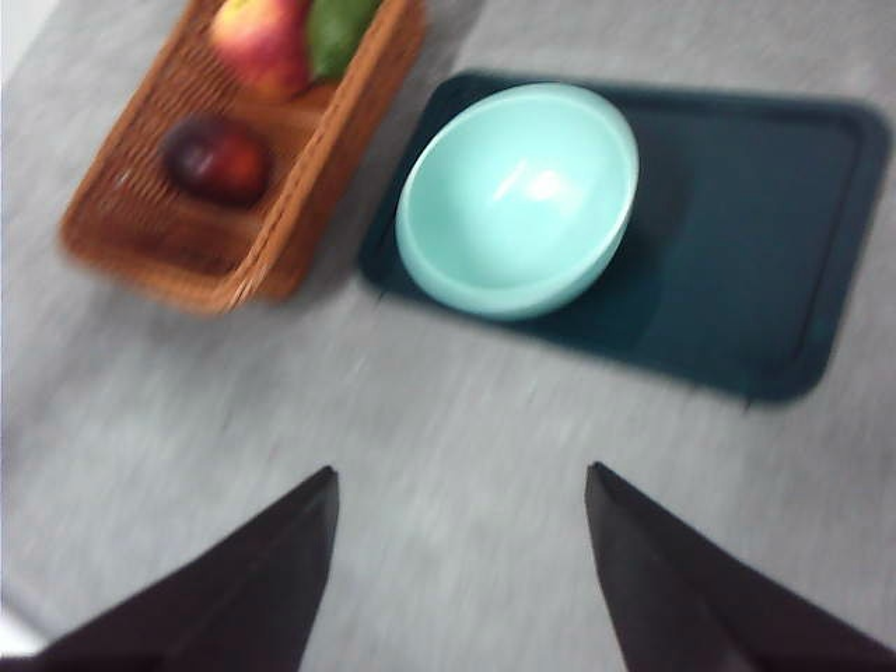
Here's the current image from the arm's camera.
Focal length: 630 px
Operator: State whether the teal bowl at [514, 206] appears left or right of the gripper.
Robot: right
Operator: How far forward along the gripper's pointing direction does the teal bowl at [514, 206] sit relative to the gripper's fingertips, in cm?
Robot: approximately 26.7 centimeters
